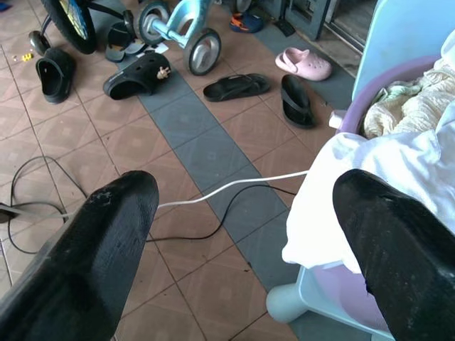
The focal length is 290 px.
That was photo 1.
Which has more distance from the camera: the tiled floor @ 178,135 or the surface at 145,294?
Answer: tiled floor @ 178,135
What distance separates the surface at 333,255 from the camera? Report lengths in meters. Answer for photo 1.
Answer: 0.249
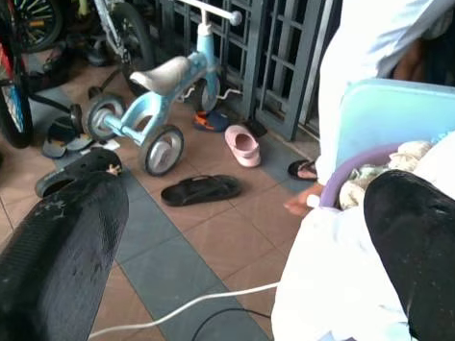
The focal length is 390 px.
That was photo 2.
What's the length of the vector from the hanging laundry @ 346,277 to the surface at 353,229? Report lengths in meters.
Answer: 0.041
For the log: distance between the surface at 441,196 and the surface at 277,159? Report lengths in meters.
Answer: 1.265
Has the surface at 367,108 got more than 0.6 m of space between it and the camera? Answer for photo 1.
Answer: no
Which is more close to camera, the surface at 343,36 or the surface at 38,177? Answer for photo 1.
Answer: surface at 38,177
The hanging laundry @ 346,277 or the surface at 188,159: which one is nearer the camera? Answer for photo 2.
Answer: hanging laundry @ 346,277
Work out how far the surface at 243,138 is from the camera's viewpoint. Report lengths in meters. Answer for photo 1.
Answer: 0.989
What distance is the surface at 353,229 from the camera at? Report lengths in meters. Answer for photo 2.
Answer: 0.318
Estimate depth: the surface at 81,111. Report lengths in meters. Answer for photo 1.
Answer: 1.053
